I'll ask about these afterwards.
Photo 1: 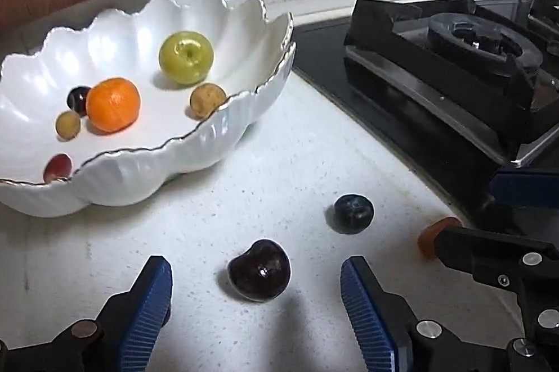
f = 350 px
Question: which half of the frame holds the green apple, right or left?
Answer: left

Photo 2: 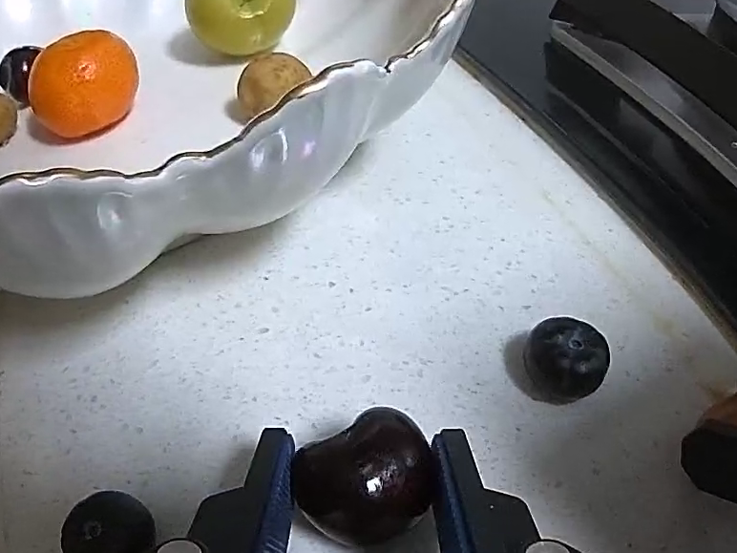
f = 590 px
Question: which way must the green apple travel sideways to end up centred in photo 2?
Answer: right

